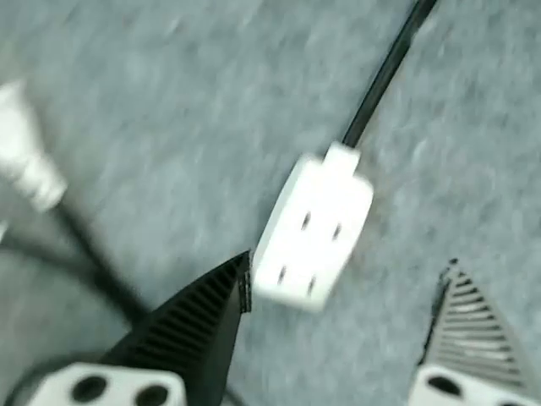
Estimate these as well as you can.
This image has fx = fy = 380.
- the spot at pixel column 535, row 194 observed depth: 0.153 m
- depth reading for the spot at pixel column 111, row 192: 0.150 m
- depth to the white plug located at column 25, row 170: 0.146 m
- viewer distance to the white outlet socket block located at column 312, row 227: 0.147 m
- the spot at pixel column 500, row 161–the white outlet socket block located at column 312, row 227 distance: 0.076 m
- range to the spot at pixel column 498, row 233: 0.160 m
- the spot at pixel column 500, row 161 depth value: 0.147 m
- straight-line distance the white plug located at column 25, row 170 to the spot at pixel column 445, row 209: 0.165 m
